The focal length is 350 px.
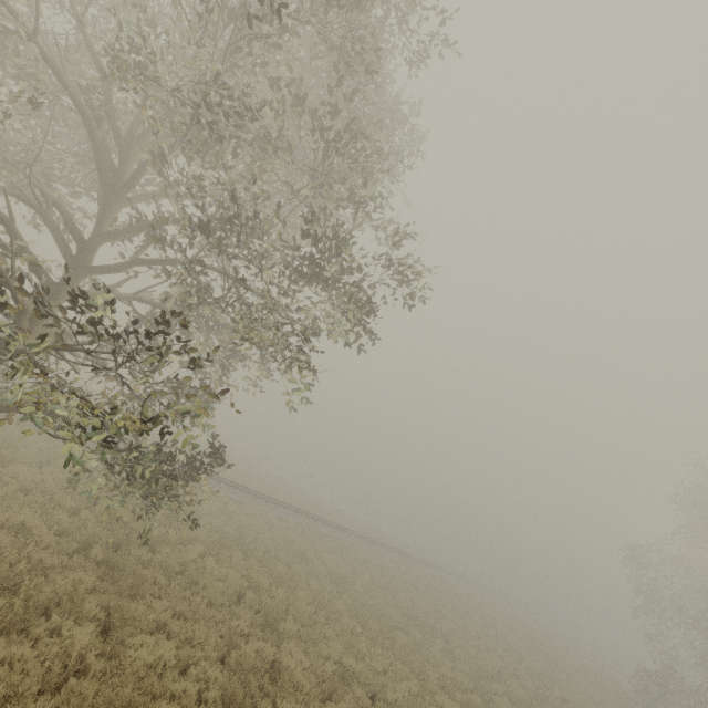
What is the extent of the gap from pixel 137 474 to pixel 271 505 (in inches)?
832

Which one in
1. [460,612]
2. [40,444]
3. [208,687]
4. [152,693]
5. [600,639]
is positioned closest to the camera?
[152,693]

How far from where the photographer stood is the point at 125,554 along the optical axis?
1049 cm

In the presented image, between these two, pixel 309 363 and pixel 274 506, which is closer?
pixel 309 363

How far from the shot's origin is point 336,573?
18.1 m

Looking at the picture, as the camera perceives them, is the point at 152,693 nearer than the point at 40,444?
Yes

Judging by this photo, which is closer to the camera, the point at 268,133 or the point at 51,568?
the point at 268,133

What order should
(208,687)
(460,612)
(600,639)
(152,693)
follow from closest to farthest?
(152,693)
(208,687)
(460,612)
(600,639)

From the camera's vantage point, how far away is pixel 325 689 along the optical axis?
9.00 m

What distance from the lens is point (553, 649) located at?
30109 millimetres

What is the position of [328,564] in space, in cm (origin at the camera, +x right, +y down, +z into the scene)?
(-147, 1190, 1998)

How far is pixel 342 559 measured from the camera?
23500mm

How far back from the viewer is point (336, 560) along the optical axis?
22.6 meters

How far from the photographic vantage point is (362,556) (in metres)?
28.5

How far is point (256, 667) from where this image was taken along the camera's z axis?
870 centimetres

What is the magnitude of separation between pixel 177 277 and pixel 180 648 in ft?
25.6

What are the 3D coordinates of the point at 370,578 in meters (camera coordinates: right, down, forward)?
(0.97, 13.53, 21.38)

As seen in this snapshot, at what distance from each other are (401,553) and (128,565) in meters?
32.9

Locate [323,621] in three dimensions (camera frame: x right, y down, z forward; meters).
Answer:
(-1.11, 9.76, 12.93)

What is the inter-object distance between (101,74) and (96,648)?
12.3 m
